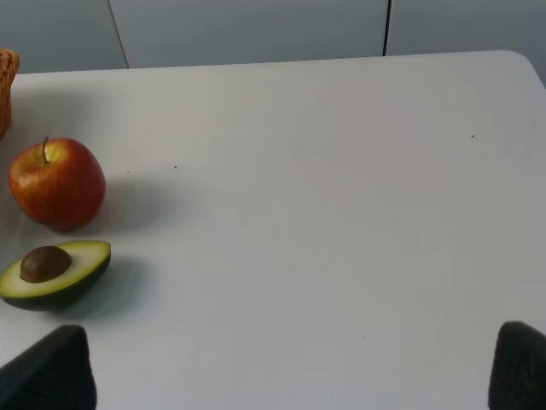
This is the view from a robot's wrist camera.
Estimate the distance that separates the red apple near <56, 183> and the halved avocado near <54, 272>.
Estimated: 8.5 centimeters.
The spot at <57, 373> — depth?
Looks like 10.6 centimeters.
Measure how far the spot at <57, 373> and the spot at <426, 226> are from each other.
It's about 42.1 centimeters.
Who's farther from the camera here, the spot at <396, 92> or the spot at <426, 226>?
The spot at <396, 92> is the more distant one.
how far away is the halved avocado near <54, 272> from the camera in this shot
It's 42.3 centimeters away.
